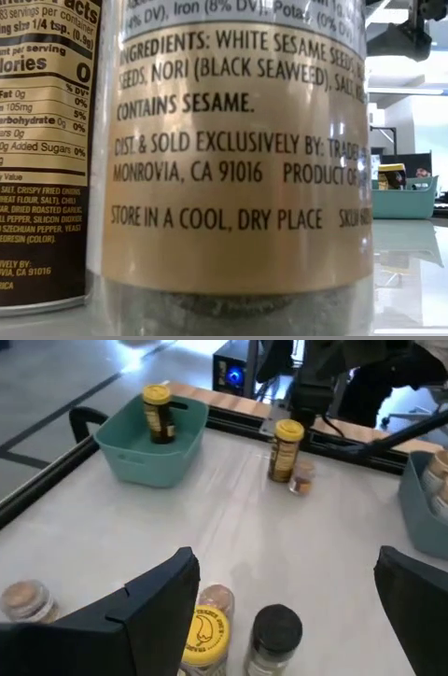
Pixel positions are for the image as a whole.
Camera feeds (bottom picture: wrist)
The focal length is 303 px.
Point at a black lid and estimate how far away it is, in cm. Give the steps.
Position in the image: (277, 625)
Opposite edges: (270, 657), (284, 605)
Span in the image = √((284 - 270)² + (657 - 605)²) = 54 px
Physical span ≈ 4.8 cm
Distance = focal length × physical span / span in the image = 303 × 4.8 / 54 = 26.9 cm
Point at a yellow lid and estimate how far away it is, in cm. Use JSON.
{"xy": [207, 629], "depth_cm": 25.4}
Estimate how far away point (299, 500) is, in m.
0.55
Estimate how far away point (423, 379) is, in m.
2.34
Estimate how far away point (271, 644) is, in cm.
25.7
